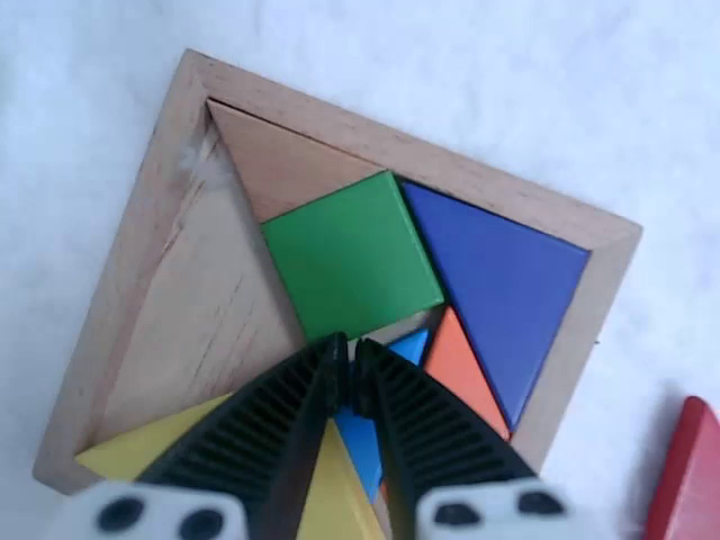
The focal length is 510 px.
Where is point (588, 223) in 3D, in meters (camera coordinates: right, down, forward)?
(0.052, -0.011, 0.122)

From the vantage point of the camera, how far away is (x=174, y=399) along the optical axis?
0.136m

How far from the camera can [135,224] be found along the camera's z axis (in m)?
0.128

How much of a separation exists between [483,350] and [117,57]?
12.2cm

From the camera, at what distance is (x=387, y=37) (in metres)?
0.131

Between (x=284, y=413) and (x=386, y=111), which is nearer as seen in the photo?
(x=284, y=413)

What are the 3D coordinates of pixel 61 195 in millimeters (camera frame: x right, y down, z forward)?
(-84, -20, 138)

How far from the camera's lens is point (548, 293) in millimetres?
122

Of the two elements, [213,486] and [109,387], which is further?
[109,387]

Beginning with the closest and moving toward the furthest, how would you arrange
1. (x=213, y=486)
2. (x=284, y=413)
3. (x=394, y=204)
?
(x=213, y=486), (x=284, y=413), (x=394, y=204)

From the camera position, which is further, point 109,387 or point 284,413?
point 109,387

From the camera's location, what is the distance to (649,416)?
5.20 inches

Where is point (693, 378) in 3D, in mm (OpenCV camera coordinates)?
(83, 28, 131)

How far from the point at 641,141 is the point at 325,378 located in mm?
98

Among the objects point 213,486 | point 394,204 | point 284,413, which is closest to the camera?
point 213,486

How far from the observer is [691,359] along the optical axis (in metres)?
0.131

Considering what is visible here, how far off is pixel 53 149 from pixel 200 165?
0.140 feet

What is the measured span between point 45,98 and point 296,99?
71 millimetres

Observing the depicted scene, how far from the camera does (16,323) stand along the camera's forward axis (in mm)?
141

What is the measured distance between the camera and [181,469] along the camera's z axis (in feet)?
0.273

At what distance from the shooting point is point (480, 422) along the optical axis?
94mm

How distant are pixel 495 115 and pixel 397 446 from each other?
0.283 feet

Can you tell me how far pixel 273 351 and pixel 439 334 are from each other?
44mm
